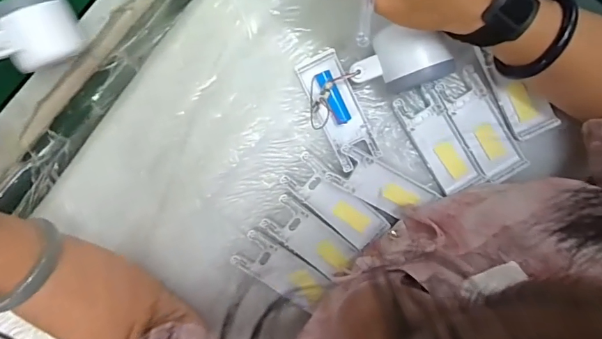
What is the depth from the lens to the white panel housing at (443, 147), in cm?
39.5
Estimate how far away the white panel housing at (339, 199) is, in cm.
40.1
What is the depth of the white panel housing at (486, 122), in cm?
39.1
